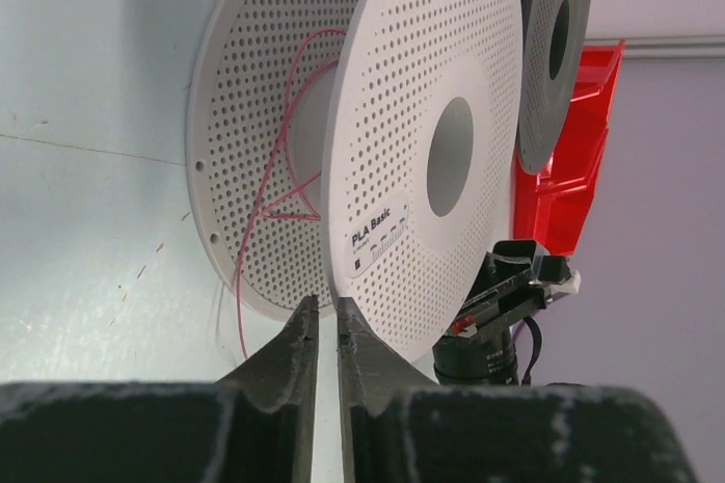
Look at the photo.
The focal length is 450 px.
### which way to nudge the arm for the grey spool at (x=542, y=56), left or right
right

### By how much should the gripper move forward to bring its tips level with the white perforated spool at (x=432, y=51)?
7.9 cm

### Should the jaws be shifted right to match up with the white perforated spool at (x=432, y=51)?
yes

### What's the depth of the grey spool at (x=542, y=56) in this frame?
29.5 cm

